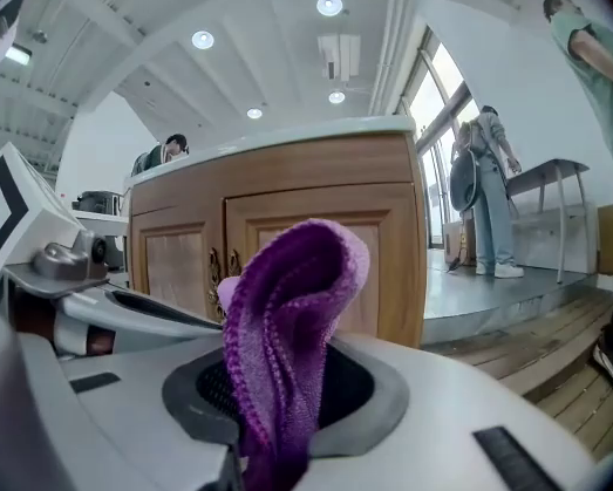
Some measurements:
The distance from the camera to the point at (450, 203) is 290.8 cm.
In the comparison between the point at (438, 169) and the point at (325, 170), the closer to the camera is the point at (325, 170).
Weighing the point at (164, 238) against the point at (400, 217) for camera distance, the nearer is the point at (400, 217).
